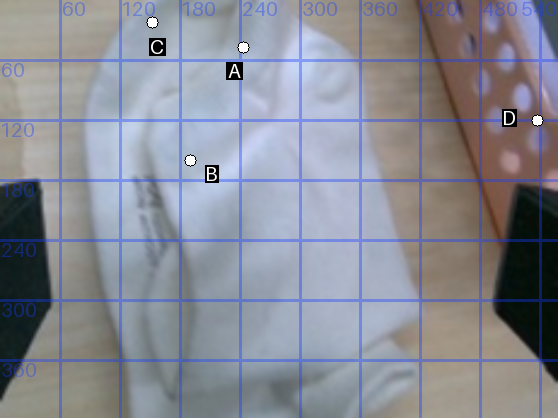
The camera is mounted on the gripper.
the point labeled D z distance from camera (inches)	7.4
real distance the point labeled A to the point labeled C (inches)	1.5
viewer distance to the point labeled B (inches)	6.9
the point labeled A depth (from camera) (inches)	7.5
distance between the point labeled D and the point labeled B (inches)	4.3
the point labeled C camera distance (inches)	7.9
